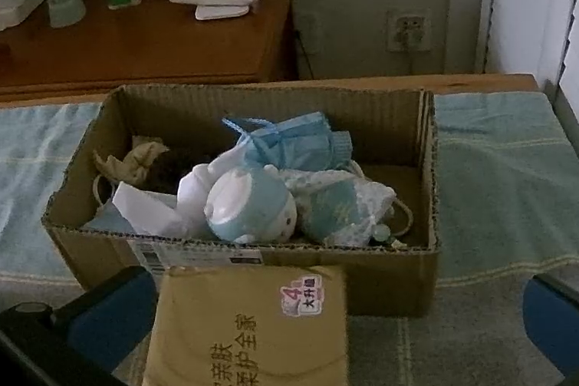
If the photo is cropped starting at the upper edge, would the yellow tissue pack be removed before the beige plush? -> no
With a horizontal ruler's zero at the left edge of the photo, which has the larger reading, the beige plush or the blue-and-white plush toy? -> the blue-and-white plush toy
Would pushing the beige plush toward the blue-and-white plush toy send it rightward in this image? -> yes
